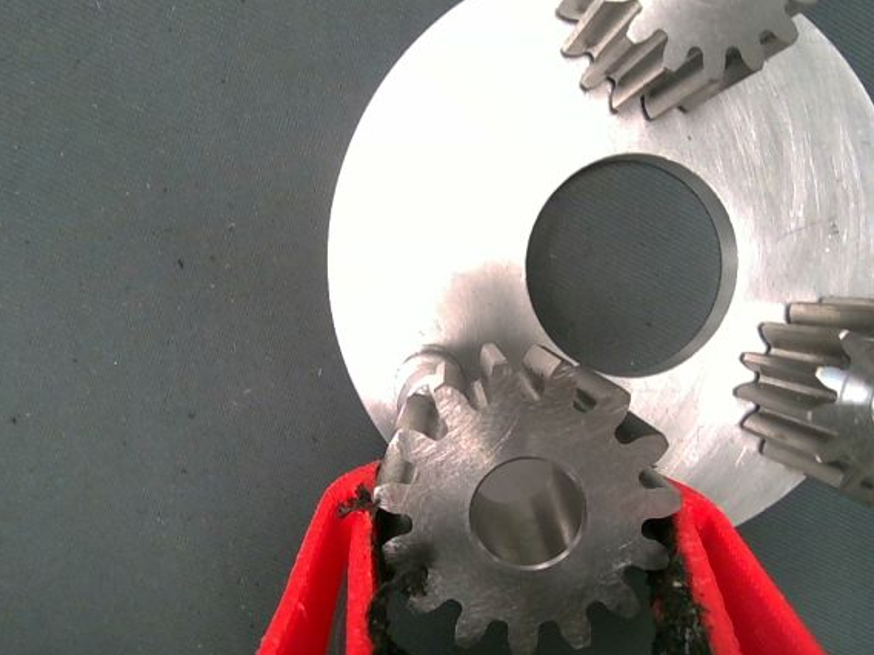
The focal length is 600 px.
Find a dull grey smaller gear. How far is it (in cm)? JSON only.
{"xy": [843, 392], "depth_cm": 11.6}
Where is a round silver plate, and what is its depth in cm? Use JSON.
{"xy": [479, 123], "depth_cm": 13.2}
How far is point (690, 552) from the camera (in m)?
0.075
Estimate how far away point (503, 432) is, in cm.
7.7
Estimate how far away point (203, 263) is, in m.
0.135
